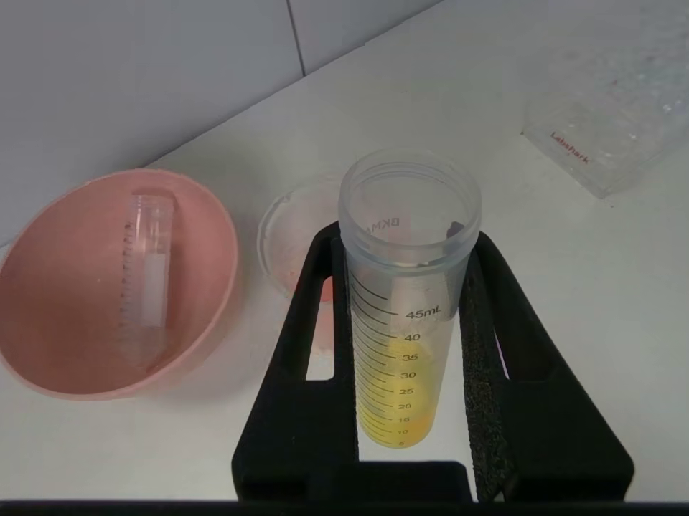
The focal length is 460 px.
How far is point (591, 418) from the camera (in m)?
0.07
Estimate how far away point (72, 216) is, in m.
0.31
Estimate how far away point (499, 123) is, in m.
0.40
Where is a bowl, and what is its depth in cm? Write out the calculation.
Pixel: (49, 359)
Endpoints: (21, 377), (208, 190)
Span in the image = √((208 − 21)² + (377 − 190)²) = 264 px
Real span ≈ 14.8 cm
Depth = focal length × real span / span in the image = 460 × 14.8 / 264 = 25.8 cm
